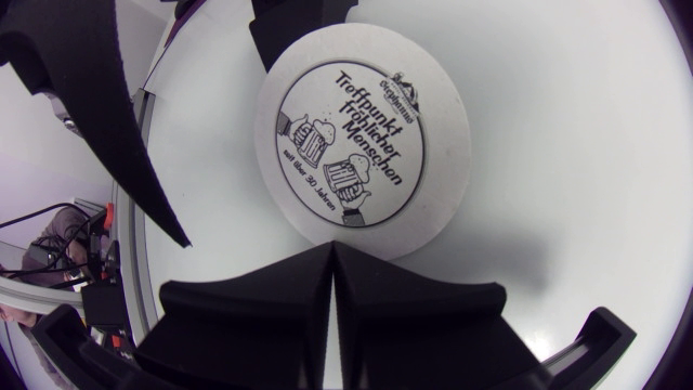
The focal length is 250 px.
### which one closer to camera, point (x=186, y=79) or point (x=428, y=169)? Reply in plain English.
In the depth comparison of point (x=186, y=79) and point (x=428, y=169), the closer one is point (x=428, y=169).

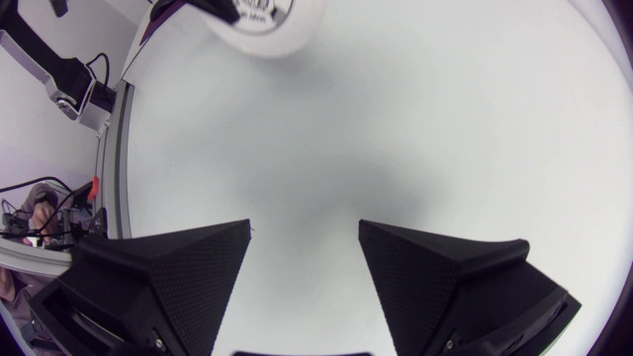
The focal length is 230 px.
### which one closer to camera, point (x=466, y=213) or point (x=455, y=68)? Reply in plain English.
In the depth comparison of point (x=466, y=213) and point (x=455, y=68), the closer one is point (x=466, y=213).

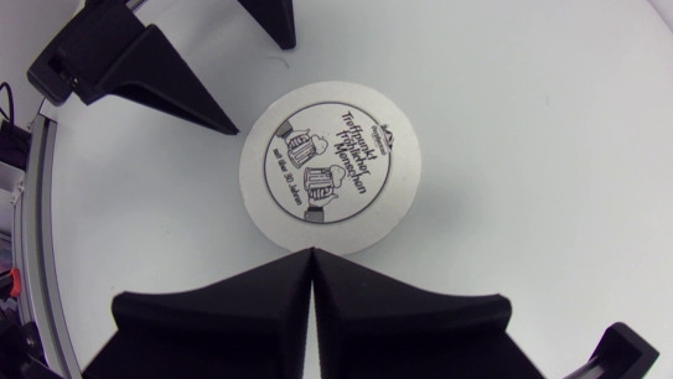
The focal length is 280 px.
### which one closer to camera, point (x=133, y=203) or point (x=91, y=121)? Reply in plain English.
In the depth comparison of point (x=133, y=203) and point (x=91, y=121), the closer one is point (x=133, y=203).

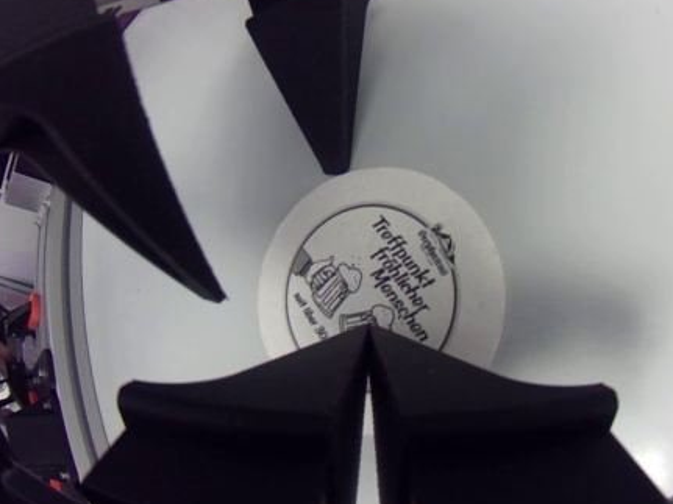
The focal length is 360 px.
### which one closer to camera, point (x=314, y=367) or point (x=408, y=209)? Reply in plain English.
In the depth comparison of point (x=314, y=367) and point (x=408, y=209), the closer one is point (x=314, y=367).

